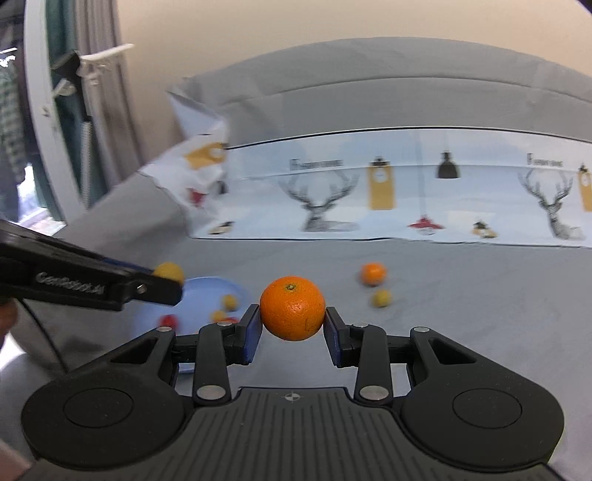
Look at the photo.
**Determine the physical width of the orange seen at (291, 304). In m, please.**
roughly 0.031 m

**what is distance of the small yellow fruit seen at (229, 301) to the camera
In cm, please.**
roughly 41.4 cm

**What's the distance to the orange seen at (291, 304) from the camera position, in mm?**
roughly 127 mm

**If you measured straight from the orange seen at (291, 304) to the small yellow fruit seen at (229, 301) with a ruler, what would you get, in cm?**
roughly 30.8 cm

